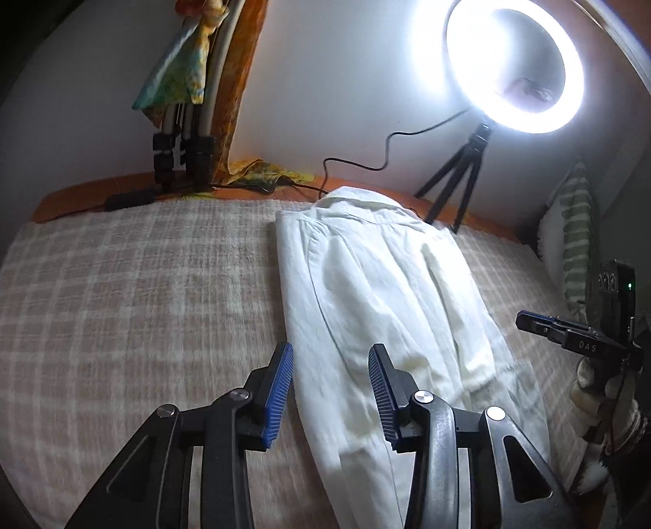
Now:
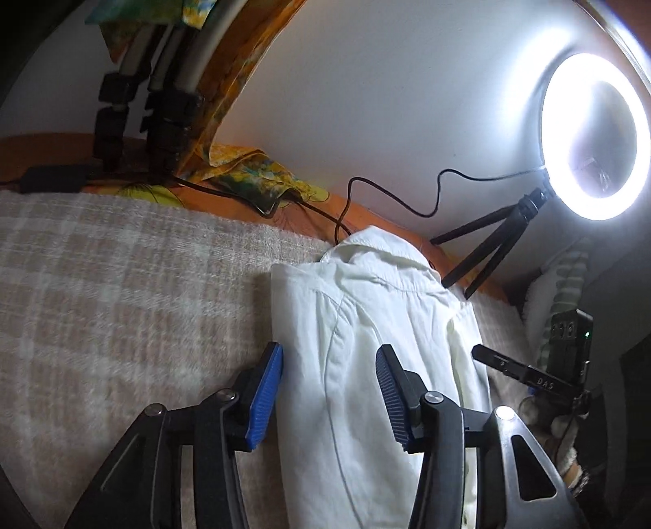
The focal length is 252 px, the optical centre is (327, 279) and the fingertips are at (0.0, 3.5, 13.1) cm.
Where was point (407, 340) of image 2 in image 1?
[383, 253]
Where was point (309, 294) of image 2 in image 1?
[295, 222]
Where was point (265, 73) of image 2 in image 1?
[246, 113]
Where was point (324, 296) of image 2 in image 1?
[304, 221]
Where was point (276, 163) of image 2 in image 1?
[272, 164]
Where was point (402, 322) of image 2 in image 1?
[375, 241]
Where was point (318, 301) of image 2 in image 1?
[300, 224]
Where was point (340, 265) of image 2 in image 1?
[319, 209]
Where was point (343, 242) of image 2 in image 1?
[322, 198]
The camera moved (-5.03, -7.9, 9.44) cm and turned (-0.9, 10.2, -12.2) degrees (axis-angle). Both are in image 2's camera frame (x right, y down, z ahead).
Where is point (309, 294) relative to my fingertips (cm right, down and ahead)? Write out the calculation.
Match in image 1: (295, 222)
Lens distortion: small
Without the rotation = (295, 222) rotated by (0.9, -10.2, 12.2) degrees = (262, 205)
Disparity in y = 205 - 294 = -89 px
Pixels from centre = 205 - 279 = -74 px
Depth = (focal length × move down - pixels from centre × move ahead) / disparity = (252 × (-7.9) - (-74) × 9.44) / (-89) = (-1990.8 - (-698.56)) / (-89) = -1292.24 / (-89) = 14.5 cm
Right of the camera = (x - centre x) × depth / focal length = (309 - 327) × 14.5 / 252 = -1.0 cm
Down from the camera = (y - centre y) × depth / focal length = (294 - 279) × 14.5 / 252 = 0.9 cm
From the fingertips = (right, down, depth) - fingertips = (-1.0, 0.9, 14.5) - (0.0, 3.5, 13.1) = (-1.0, -2.6, 1.4) cm
Would the fingertips close on that exact spot? no
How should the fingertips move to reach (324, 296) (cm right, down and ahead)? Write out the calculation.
Match in image 1: (304, 221)
Lens distortion: small
Without the rotation = (304, 221) rotated by (0.9, -10.2, 12.2) degrees = (272, 207)
Disparity in y = 207 - 296 = -89 px
Pixels from centre = 207 - 279 = -72 px
Depth = (focal length × move down - pixels from centre × move ahead) / disparity = (252 × (-7.9) - (-72) × 9.44) / (-89) = (-1990.8 - (-679.68)) / (-89) = -1311.12 / (-89) = 14.7 cm
Right of the camera = (x - centre x) × depth / focal length = (324 - 327) × 14.7 / 252 = -0.2 cm
Down from the camera = (y - centre y) × depth / focal length = (296 - 279) × 14.7 / 252 = 1.0 cm
From the fingertips = (right, down, depth) - fingertips = (-0.2, 1.0, 14.7) - (0.0, 3.5, 13.1) = (-0.2, -2.5, 1.6) cm
Would the fingertips close on that exact spot? no
